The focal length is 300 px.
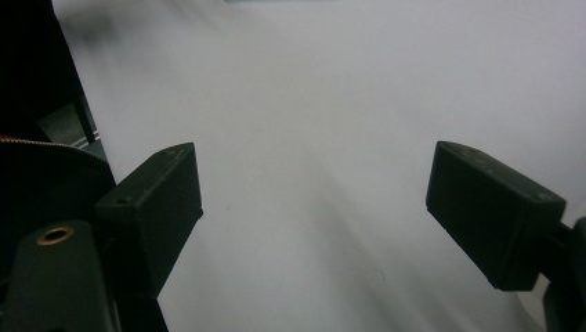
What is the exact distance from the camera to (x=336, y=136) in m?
0.20

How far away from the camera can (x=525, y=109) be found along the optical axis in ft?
0.59

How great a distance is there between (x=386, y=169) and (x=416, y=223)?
0.118 ft

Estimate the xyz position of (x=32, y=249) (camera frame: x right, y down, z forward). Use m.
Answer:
(-0.053, 0.017, 0.060)

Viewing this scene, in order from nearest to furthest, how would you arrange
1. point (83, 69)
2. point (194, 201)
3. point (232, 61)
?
point (194, 201)
point (232, 61)
point (83, 69)

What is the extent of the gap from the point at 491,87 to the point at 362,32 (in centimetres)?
10.9

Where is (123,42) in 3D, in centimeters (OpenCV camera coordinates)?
(-18.0, -13.1, 31.8)

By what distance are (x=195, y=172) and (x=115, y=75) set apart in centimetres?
25.0

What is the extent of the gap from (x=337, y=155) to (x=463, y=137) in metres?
0.07

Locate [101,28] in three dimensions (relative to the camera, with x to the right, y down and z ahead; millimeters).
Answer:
(-220, -158, 343)

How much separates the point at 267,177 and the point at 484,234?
0.428 ft

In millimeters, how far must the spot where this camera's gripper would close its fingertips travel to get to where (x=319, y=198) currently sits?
64

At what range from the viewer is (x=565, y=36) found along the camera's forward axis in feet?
0.68

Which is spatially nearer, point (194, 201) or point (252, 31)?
point (194, 201)

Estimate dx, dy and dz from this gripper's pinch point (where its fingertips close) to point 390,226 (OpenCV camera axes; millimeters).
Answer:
(43, 25, 46)

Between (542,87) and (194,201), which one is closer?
(194,201)

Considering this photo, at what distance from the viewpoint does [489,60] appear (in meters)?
0.21

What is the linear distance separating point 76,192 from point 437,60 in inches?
11.13

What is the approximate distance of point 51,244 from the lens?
6.2cm

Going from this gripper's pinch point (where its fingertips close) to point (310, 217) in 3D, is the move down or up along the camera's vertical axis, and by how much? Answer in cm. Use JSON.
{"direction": "down", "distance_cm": 2.3}

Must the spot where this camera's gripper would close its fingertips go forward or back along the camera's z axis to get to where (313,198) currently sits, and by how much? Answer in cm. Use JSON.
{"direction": "forward", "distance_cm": 6.4}

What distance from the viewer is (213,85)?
25.1 cm

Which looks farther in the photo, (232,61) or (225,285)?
(232,61)

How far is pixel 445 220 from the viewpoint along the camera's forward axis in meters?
0.09

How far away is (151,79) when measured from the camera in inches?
10.72

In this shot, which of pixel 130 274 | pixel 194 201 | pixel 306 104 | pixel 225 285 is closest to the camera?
pixel 130 274

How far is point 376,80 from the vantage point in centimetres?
21.8
